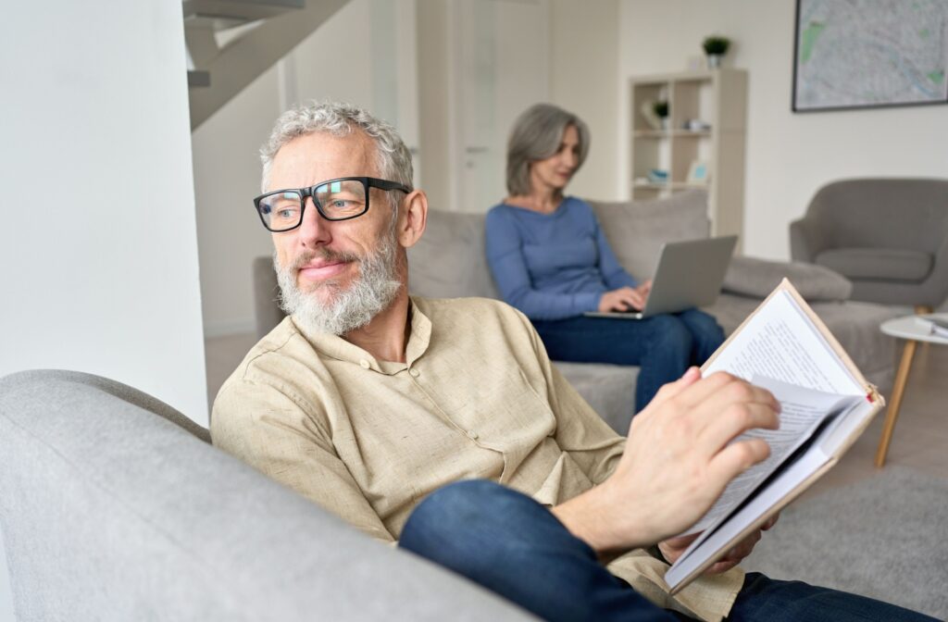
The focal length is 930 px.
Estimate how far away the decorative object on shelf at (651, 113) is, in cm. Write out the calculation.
Opposite edges: (644, 100), (656, 129)
Physical size ≈ 23.6 cm
Size in the image = sqrt((656 - 644)^2 + (129 - 100)^2) = 31 px
Distance from the camera = focal length * physical size / size in the image = 930 * 23.6 / 31 = 708.0 cm
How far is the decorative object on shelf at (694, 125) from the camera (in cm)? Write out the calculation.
Opposite edges: (681, 125), (711, 125)
Physical size ≈ 21.0 cm
Size in the image = 711 - 681 = 30 px
Distance from the camera = focal length * physical size / size in the image = 930 * 21.0 / 30 = 651.0 cm
